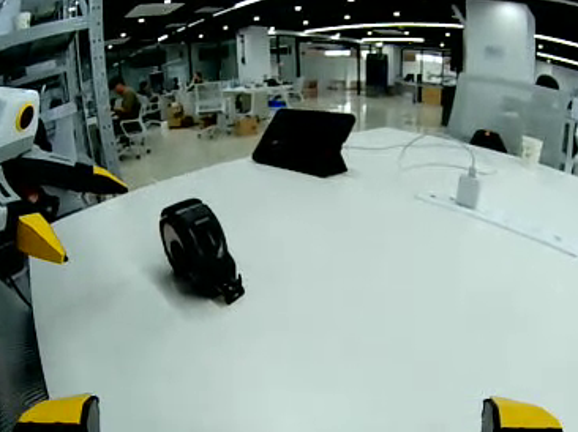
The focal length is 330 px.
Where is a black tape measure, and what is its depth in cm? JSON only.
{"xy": [195, 242], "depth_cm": 30.7}
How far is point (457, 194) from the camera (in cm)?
51.5
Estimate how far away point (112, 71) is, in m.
4.674
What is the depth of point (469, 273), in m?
0.341
